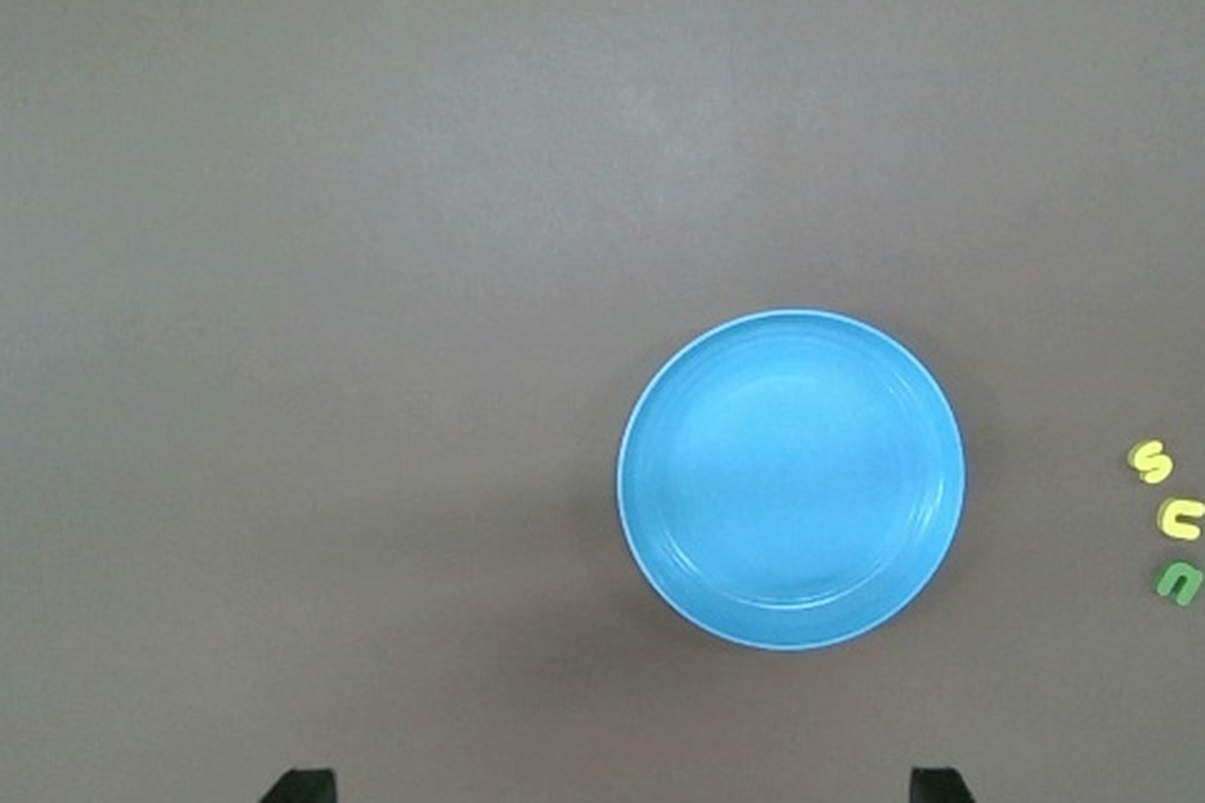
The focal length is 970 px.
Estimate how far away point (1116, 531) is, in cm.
58.3
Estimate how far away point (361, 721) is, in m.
0.590
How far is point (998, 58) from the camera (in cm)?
54.1
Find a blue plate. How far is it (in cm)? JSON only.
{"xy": [793, 449], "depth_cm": 56.5}
